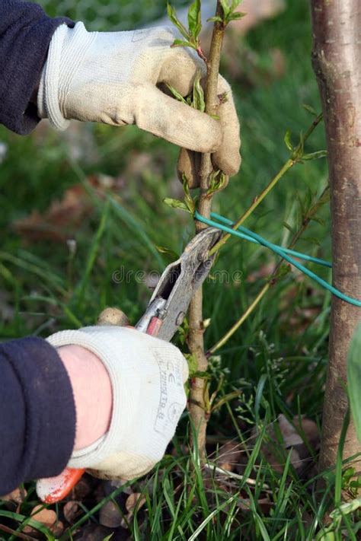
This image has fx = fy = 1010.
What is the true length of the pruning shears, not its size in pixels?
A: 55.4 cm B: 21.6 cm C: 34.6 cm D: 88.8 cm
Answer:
B
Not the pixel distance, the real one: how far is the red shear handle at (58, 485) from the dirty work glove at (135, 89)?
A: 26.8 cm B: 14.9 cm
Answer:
A
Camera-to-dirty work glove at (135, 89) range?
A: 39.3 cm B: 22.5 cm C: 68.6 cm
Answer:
C
